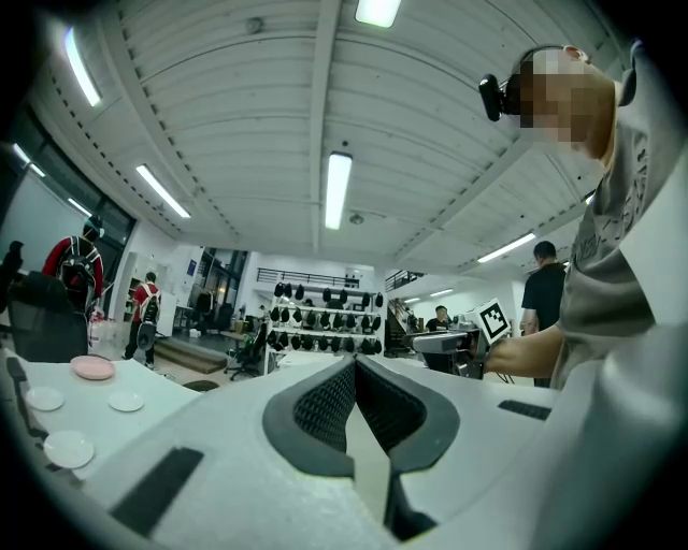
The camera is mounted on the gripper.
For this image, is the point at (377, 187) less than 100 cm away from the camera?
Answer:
Nope.
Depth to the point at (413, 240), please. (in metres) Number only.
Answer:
3.204
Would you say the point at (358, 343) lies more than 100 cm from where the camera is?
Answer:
Yep.
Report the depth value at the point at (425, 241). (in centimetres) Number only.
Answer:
285.9
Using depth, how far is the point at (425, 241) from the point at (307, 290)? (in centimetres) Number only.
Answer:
237.7
